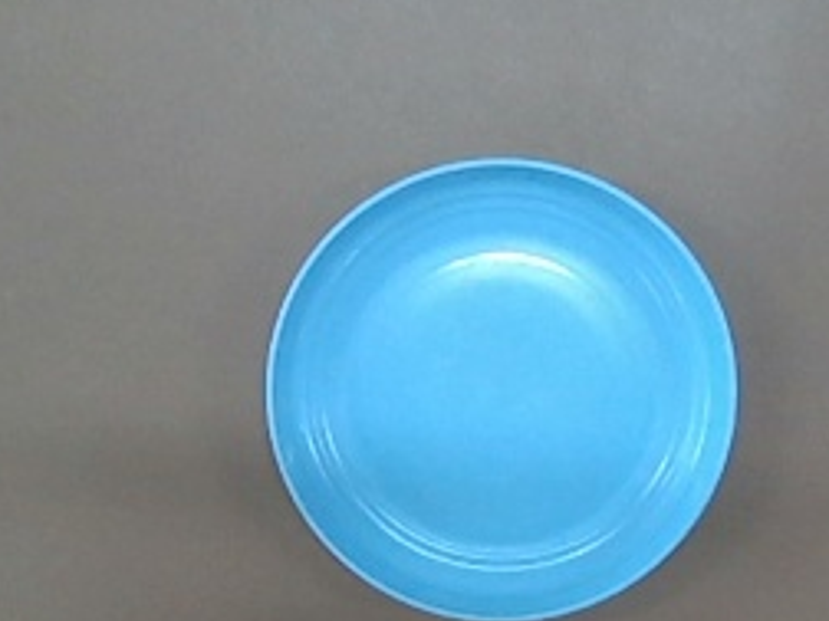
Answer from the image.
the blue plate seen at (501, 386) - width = 19.8 cm
